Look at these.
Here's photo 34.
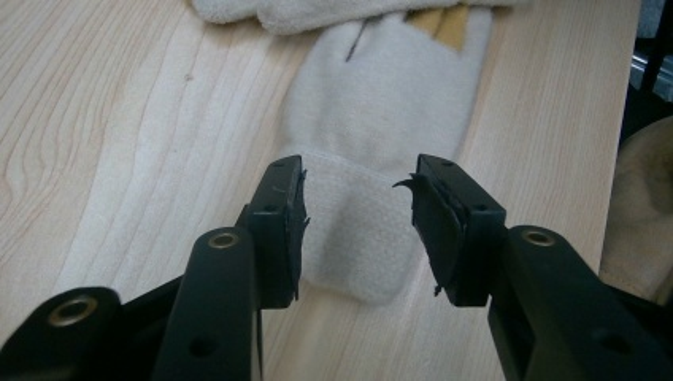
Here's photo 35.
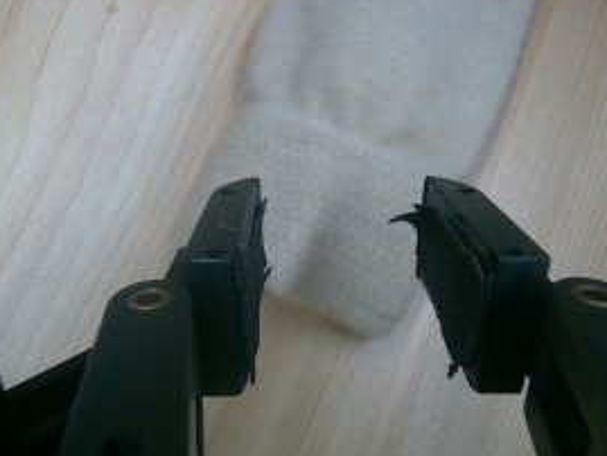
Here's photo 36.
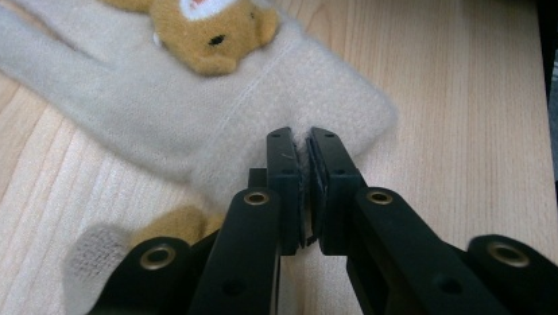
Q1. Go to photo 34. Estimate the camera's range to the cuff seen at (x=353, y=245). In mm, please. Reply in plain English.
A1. The cuff seen at (x=353, y=245) lies at roughly 145 millimetres from the camera.

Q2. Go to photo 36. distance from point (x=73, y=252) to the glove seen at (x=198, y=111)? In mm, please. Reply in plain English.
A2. As the crow flies, point (x=73, y=252) to the glove seen at (x=198, y=111) is 66 millimetres.

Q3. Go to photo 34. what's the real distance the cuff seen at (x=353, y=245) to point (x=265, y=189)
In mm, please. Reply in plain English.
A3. The vector from the cuff seen at (x=353, y=245) to point (x=265, y=189) has a length of 65 millimetres.

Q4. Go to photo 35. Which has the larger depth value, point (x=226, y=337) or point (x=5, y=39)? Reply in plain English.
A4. Of point (x=226, y=337) and point (x=5, y=39), the one sitting further away is point (x=5, y=39).

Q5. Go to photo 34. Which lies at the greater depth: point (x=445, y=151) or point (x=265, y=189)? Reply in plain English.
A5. Of point (x=445, y=151) and point (x=265, y=189), the camera is farther from point (x=445, y=151).

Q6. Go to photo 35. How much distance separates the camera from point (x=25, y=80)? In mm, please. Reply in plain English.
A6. The camera's distance to point (x=25, y=80) comes out to 168 millimetres.

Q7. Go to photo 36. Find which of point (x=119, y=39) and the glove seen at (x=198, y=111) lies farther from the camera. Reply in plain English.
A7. Out of point (x=119, y=39) and the glove seen at (x=198, y=111), the one further from the camera is point (x=119, y=39).

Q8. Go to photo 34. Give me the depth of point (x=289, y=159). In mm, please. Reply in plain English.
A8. Measured from the camera, point (x=289, y=159) is 110 millimetres away.

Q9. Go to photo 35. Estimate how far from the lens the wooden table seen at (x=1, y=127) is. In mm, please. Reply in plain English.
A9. The z-distance from the camera to the wooden table seen at (x=1, y=127) is 163 millimetres.

